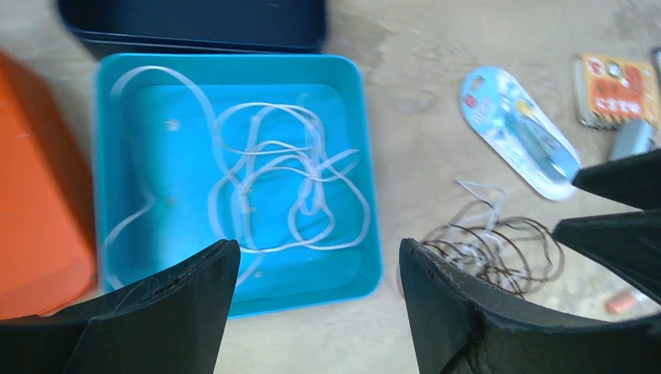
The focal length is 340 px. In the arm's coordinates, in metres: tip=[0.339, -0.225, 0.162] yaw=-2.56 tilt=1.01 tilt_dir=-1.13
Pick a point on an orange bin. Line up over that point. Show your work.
Orange bin: pixel (30, 128)
Where the gripper would land: (288, 246)
Error right in the picture ≈ -0.165 m
Error up in the picture ≈ 0.071 m
Picture right, in the arm's axes = (cos(yaw), sin(yaw)) = (cos(-2.56), sin(-2.56)) = (-0.836, -0.549)
Picture up, in the arm's axes = (-sin(yaw), cos(yaw)) = (0.549, -0.836)
Move = error right * picture right + error up * picture up = -0.165 * (-0.836, -0.549) + 0.071 * (0.549, -0.836) = (0.177, 0.031) m
New position = tip + move = (0.339, -0.225) + (0.177, 0.031) = (0.516, -0.194) m
Distance to move = sqrt(0.177^2 + 0.031^2) = 0.180 m
Lined up to begin with (within 0.02 m)? 0.180 >= 0.02, so no
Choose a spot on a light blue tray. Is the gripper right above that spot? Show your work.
Light blue tray: pixel (152, 159)
Where the gripper would land: (288, 246)
Error right in the picture ≈ -0.112 m
Error up in the picture ≈ 0.069 m
Picture right, in the arm's axes = (cos(yaw), sin(yaw)) = (cos(-2.56), sin(-2.56)) = (-0.836, -0.549)
Picture up, in the arm's axes = (-sin(yaw), cos(yaw)) = (0.549, -0.836)
Move = error right * picture right + error up * picture up = -0.112 * (-0.836, -0.549) + 0.069 * (0.549, -0.836) = (0.132, 0.004) m
New position = tip + move = (0.339, -0.225) + (0.132, 0.004) = (0.471, -0.221) m
Distance to move = sqrt(0.132^2 + 0.004^2) = 0.132 m
Lined up (within 0.02 m)? 0.132 >= 0.02, so no
